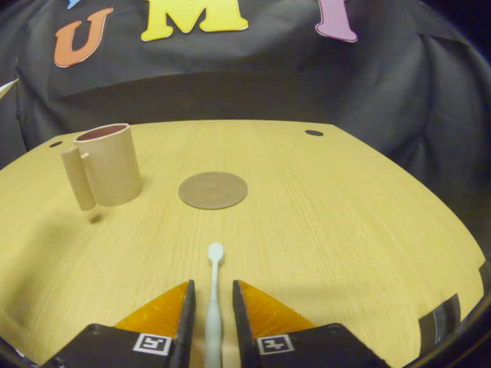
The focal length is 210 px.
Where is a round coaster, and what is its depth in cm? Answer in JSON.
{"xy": [213, 190], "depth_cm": 28.8}
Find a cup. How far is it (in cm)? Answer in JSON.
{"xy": [99, 161], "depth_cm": 21.7}
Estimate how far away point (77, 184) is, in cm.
18.6
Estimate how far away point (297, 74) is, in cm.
50.3
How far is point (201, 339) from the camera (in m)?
0.112
